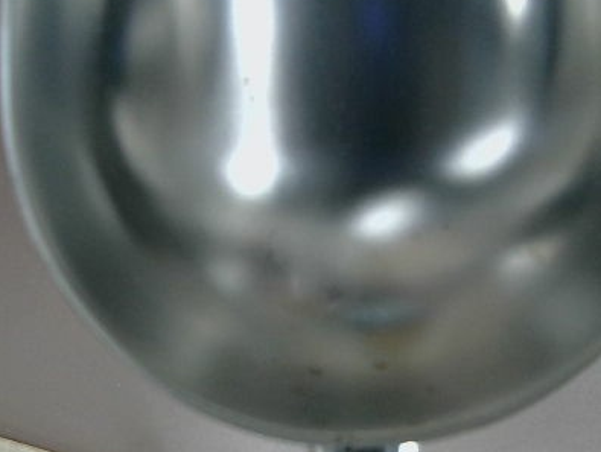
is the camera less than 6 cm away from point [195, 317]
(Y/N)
N
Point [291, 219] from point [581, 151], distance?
Estimated: 41 mm.
